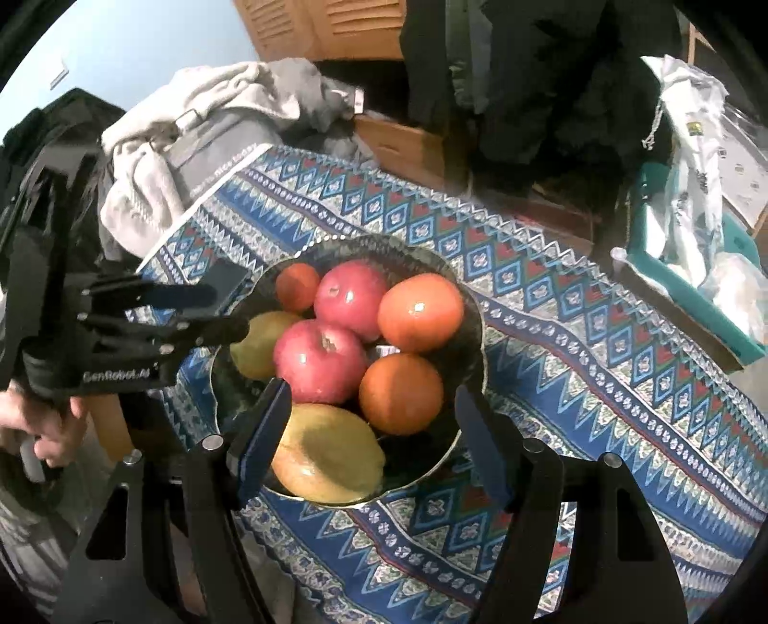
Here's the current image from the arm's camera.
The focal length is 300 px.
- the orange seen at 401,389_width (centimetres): 6.1
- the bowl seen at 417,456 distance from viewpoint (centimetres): 18.3
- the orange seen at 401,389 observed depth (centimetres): 19.9
